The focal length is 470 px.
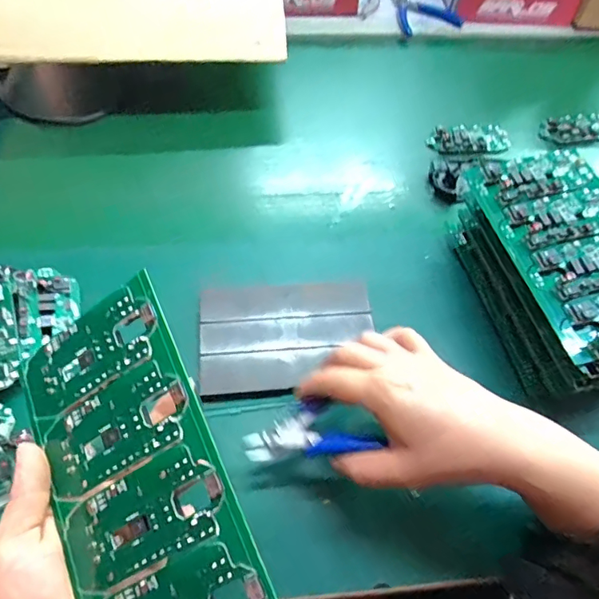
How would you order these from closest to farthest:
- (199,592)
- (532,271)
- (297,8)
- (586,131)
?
(199,592)
(532,271)
(586,131)
(297,8)

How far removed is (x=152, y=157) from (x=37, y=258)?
0.207 metres

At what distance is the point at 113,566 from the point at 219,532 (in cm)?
6.5

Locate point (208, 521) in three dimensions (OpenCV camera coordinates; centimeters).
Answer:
(-4.3, 10.5, 22.3)

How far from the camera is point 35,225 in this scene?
2.029ft

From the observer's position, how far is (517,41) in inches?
26.11

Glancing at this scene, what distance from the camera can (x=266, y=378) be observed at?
0.379 m

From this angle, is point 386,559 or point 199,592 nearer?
point 199,592

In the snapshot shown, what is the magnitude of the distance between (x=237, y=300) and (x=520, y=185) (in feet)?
0.855

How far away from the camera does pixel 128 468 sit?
0.808 ft

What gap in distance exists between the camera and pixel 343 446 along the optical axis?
308mm

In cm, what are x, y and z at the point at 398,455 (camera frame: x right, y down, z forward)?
(5.8, 9.1, 27.6)

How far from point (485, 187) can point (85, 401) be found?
1.149ft

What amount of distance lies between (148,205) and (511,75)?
56.1cm

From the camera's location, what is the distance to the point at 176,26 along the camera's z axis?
1.802 ft

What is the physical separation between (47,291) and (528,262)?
398 millimetres

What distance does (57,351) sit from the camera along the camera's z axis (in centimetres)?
28.0

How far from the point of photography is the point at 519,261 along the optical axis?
1.212 feet

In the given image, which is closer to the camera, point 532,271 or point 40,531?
point 40,531

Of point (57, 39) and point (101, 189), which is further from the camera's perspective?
point (101, 189)

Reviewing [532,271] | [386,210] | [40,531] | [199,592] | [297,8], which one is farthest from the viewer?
[297,8]

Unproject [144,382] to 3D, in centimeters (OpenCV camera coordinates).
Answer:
(-8.2, 4.4, 25.0)

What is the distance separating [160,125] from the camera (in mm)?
609
